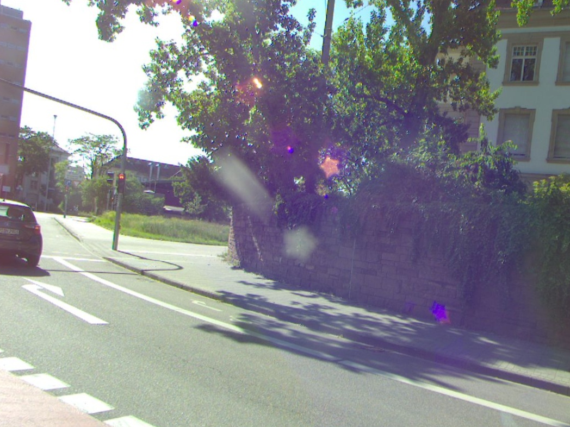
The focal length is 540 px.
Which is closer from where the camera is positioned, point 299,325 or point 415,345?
point 415,345

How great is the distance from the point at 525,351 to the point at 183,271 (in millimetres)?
10939

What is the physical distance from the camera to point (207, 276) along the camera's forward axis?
1648cm

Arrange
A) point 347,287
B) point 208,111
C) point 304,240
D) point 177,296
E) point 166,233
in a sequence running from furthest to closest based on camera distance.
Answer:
point 166,233 > point 208,111 > point 304,240 > point 347,287 > point 177,296

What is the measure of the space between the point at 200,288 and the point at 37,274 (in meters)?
3.77

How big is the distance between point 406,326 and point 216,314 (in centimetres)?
370

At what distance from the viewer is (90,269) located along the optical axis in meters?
15.7

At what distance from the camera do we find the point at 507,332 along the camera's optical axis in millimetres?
10068

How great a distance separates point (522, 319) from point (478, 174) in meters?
3.73

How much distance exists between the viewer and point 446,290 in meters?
11.1

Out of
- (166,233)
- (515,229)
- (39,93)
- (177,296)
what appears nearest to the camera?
(515,229)

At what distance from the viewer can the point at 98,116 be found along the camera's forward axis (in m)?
23.1

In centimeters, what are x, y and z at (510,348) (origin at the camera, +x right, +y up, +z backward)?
(399, -230, -894)

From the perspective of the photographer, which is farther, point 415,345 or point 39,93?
point 39,93

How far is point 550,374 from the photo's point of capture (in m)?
7.35

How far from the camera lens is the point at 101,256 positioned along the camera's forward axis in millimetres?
20976

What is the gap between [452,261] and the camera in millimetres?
10854

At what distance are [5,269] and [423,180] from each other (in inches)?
392

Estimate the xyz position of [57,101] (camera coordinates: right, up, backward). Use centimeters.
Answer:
(-841, 400, -2193)

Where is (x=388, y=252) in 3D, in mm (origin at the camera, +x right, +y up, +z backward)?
(2489, -895, -12717)

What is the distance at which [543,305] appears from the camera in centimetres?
961

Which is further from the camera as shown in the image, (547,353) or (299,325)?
(299,325)

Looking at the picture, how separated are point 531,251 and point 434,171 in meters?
3.40
